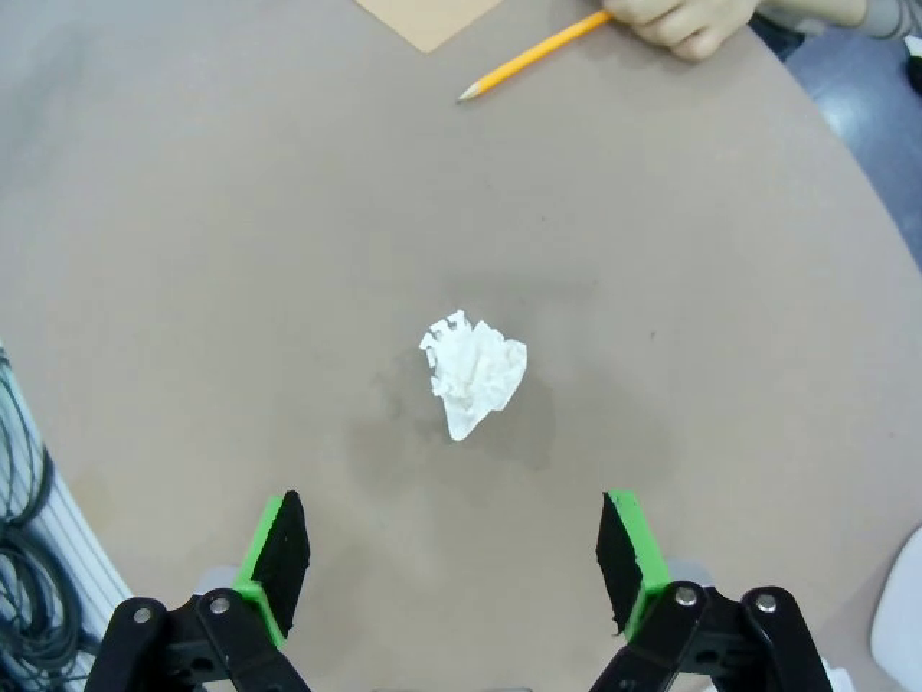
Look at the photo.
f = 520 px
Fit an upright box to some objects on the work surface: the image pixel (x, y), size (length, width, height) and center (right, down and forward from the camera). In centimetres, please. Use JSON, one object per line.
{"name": "crumpled white tissue", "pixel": [477, 371], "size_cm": [5.9, 5.0, 4.0], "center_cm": [0.1, 1.7, 26.5]}

